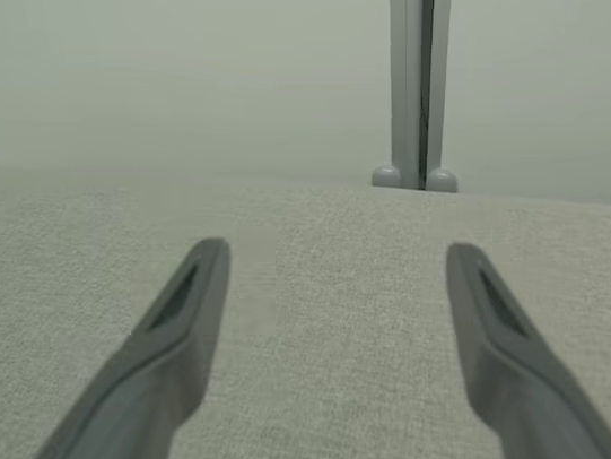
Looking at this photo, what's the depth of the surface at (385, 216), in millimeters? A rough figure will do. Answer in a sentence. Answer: The picture puts the surface at (385, 216) at a depth of 378 mm.
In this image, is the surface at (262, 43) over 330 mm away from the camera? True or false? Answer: true
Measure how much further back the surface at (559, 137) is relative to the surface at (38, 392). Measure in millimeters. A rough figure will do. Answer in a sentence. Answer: Behind the surface at (38, 392), at a greater camera distance, sits the surface at (559, 137), by 363 mm.
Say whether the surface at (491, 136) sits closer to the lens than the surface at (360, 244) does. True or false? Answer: false
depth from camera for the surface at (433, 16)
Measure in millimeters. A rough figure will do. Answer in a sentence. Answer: The depth at the surface at (433, 16) is 616 mm.
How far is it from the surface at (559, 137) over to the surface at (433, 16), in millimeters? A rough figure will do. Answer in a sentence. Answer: The straight-line distance between the surface at (559, 137) and the surface at (433, 16) is 201 mm.
